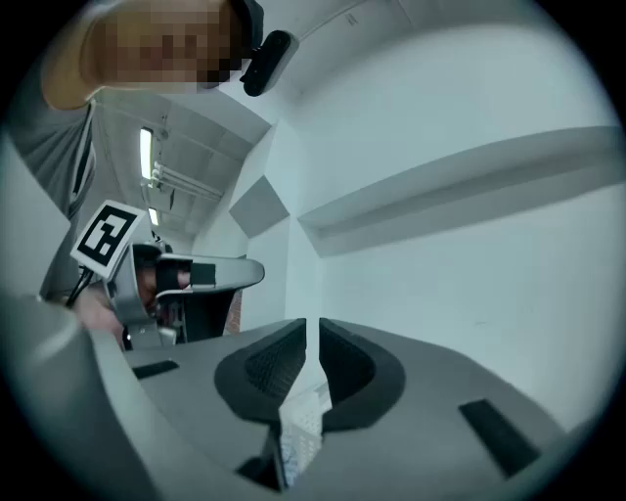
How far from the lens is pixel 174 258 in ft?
0.348

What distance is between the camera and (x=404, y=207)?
0.442 meters

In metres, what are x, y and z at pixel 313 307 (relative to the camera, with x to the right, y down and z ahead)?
(0.005, 0.229, 0.554)

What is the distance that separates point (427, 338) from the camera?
1.009ft

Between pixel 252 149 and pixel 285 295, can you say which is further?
pixel 252 149

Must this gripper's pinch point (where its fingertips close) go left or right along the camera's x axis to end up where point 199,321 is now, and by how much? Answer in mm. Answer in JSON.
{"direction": "left", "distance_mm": 128}

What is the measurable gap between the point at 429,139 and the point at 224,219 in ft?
6.480

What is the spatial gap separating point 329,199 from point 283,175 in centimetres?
25.6

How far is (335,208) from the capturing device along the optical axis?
0.535 meters

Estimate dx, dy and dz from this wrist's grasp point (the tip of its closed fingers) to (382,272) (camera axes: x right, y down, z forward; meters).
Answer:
(0.236, 0.023, 0.343)

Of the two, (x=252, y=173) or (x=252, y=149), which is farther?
(x=252, y=149)

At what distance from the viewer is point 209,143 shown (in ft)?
5.171

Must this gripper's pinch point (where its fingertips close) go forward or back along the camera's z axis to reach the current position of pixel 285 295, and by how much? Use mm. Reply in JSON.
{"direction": "forward", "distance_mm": 373}

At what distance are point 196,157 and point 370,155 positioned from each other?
2745mm

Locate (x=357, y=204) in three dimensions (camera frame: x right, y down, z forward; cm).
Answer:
(16.2, -15.8, 50.5)

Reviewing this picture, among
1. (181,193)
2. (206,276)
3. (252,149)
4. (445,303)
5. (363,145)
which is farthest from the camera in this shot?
(181,193)

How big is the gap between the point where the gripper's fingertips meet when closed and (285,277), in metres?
0.407

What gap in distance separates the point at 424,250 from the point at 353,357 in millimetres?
439

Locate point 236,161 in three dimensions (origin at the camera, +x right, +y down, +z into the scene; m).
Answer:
(-1.171, -1.347, 1.944)

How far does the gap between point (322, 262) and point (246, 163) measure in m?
0.760

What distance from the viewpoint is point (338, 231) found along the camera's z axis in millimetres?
607

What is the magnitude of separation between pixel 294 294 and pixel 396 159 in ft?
1.753

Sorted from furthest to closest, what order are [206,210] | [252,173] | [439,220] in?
[206,210] → [252,173] → [439,220]

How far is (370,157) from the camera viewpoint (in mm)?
410

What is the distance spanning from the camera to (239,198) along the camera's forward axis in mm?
660

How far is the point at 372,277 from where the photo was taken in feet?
1.541
